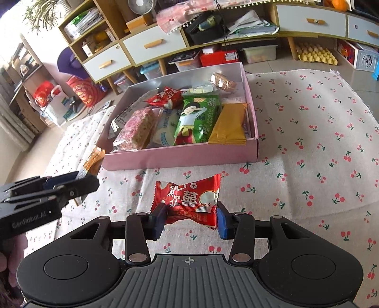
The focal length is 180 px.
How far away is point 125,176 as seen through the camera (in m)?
0.26

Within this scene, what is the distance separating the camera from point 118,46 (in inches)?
34.00

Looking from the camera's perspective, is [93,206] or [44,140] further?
[44,140]

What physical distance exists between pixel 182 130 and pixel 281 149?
0.428 feet

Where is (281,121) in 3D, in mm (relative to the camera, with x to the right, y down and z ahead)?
(136, -62, 232)

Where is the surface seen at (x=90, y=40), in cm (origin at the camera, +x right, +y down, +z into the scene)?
(-71.0, -87.7, 88.4)

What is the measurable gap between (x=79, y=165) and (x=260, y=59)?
3.497ft

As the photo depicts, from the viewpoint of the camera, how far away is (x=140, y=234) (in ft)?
0.24

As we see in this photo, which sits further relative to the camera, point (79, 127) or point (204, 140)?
point (79, 127)

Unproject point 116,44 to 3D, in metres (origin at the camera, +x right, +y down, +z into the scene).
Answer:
(-0.463, -0.742, 0.852)

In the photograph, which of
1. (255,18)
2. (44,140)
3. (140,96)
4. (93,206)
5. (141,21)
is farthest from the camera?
(44,140)

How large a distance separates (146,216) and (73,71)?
1485 millimetres

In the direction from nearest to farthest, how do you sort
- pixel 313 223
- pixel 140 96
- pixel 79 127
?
pixel 313 223 < pixel 140 96 < pixel 79 127

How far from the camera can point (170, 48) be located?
34.61 inches

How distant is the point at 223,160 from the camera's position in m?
0.22

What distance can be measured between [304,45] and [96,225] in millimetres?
1357

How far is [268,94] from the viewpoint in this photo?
10.64 inches

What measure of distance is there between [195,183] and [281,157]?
12.9cm

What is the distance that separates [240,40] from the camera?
765 millimetres

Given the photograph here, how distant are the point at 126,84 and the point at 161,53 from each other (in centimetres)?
41.4

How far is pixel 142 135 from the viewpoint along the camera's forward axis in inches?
9.67

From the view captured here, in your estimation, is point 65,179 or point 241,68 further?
point 241,68

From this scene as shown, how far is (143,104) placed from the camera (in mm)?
312
